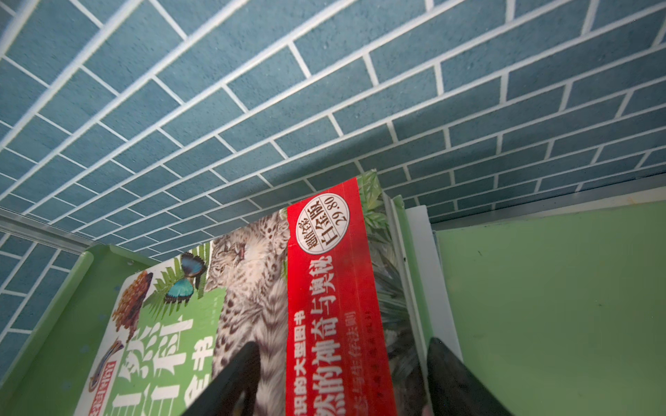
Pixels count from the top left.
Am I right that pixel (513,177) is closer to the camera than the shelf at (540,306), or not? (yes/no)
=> No.
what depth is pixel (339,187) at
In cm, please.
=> About 13.2cm.
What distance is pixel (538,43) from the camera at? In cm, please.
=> About 22.7cm.
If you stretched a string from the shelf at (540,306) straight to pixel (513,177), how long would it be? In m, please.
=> About 0.311m.
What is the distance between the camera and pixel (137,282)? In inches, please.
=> About 8.4in.
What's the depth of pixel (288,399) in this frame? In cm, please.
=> About 9.1cm.
